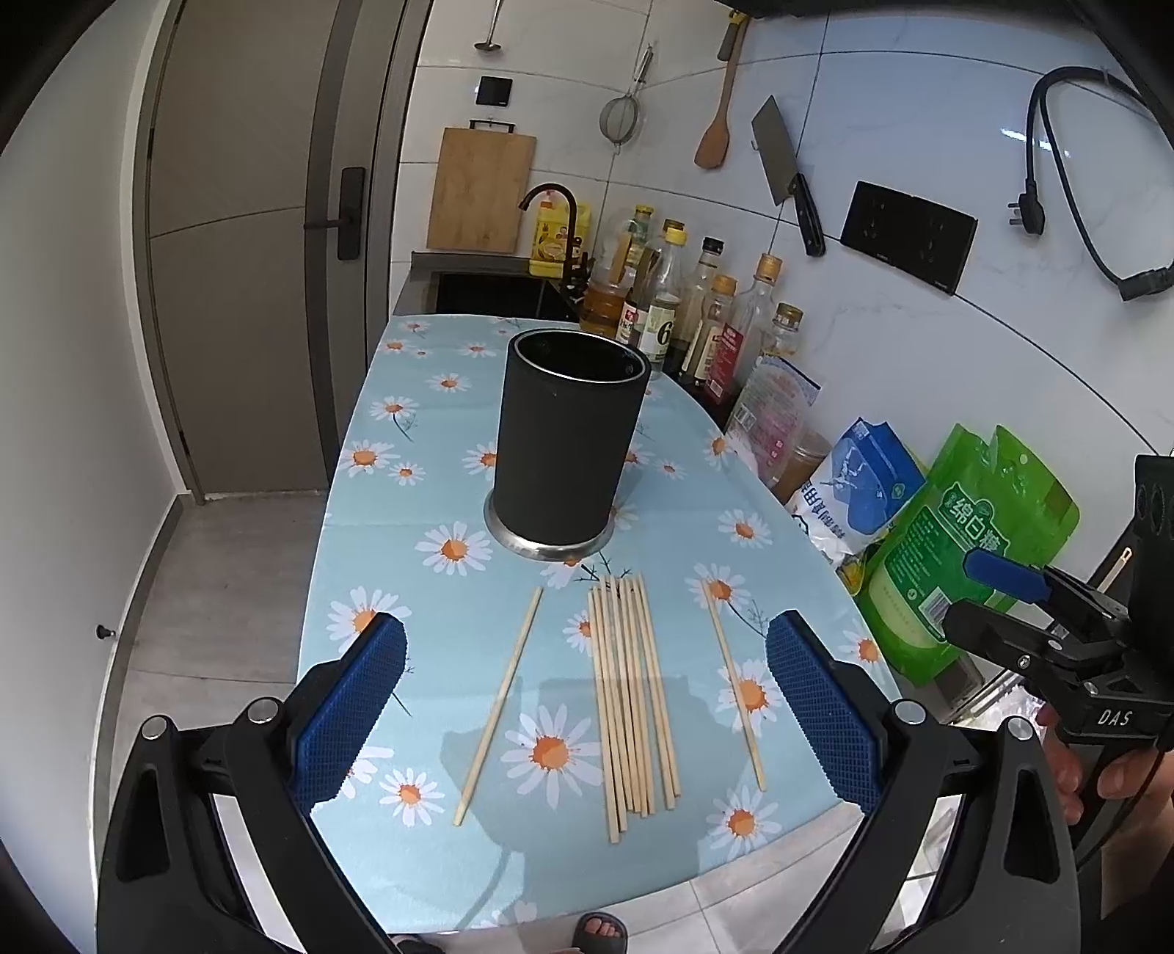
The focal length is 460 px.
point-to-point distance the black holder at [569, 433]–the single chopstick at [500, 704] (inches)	7
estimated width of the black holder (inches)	4
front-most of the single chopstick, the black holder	single chopstick
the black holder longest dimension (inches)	8
